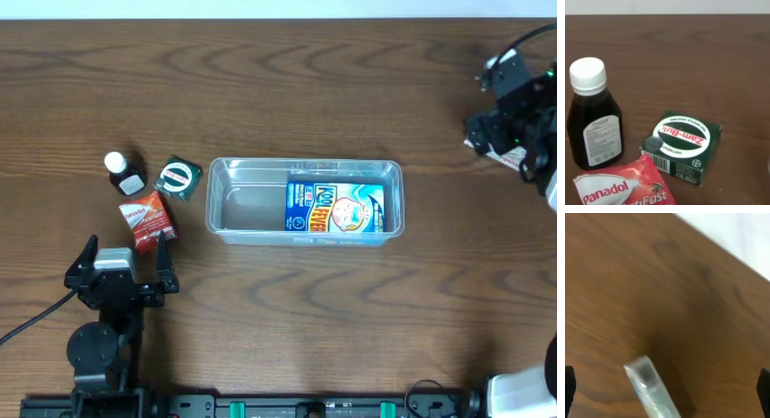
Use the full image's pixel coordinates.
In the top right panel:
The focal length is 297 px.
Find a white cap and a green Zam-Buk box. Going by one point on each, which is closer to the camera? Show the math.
White cap: pixel (588, 75), depth ≈ 24.3 cm
Green Zam-Buk box: pixel (681, 145), depth ≈ 28.2 cm
Depths: 24.3 < 28.2
Closer to the camera: white cap
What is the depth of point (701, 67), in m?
0.441
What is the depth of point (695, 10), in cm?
60.1
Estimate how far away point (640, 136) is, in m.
0.329
